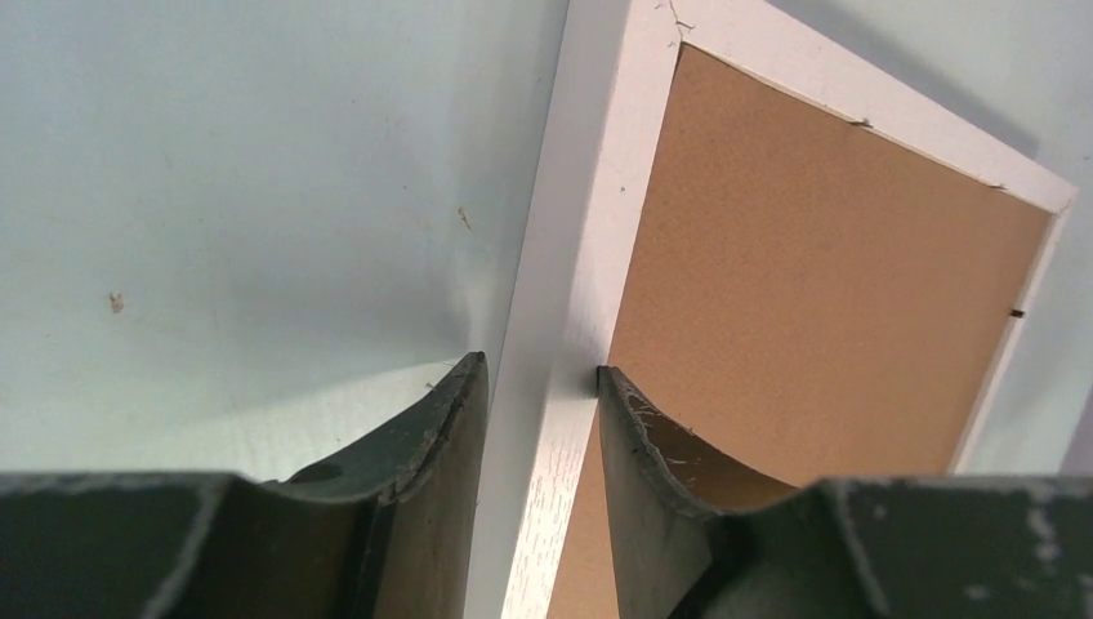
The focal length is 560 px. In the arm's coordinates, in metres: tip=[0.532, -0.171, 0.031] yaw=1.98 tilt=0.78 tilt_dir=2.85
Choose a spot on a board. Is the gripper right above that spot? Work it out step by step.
Board: at (812, 297)
Spot straight below the gripper: (543, 378)
Offset right in the image ~ 0.136 m
Offset up in the image ~ -0.001 m
Image right, in the arm's axes = (cos(yaw), sin(yaw)) = (cos(1.98), sin(1.98)) = (-0.398, 0.917)
Image up, in the arm's axes = (-sin(yaw), cos(yaw)) = (-0.917, -0.398)
Move = offset right * image right + offset up * image up = 0.136 * (-0.398, 0.917) + (-0.001) * (-0.917, -0.398) = (-0.053, 0.125) m
New position = tip + move = (0.532, -0.171) + (-0.053, 0.125) = (0.479, -0.046) m
Distance to move = sqrt((-0.053)**2 + 0.125**2) = 0.136 m
Lined up (within 0.02 m)? 0.136 >= 0.02, so no
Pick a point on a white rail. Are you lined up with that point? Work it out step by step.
White rail: at (587, 206)
Spot straight below the gripper: (543, 378)
Offset right in the image ~ 0.012 m
Offset up in the image ~ 0.045 m
Image right, in the arm's axes = (cos(yaw), sin(yaw)) = (cos(1.98), sin(1.98)) = (-0.398, 0.917)
Image up, in the arm's axes = (-sin(yaw), cos(yaw)) = (-0.917, -0.398)
Move = offset right * image right + offset up * image up = 0.012 * (-0.398, 0.917) + 0.045 * (-0.917, -0.398) = (-0.046, -0.007) m
New position = tip + move = (0.532, -0.171) + (-0.046, -0.007) = (0.486, -0.178) m
Distance to move = sqrt((-0.046)**2 + (-0.007)**2) = 0.047 m
Lined up (within 0.02 m)? 0.047 >= 0.02, so no
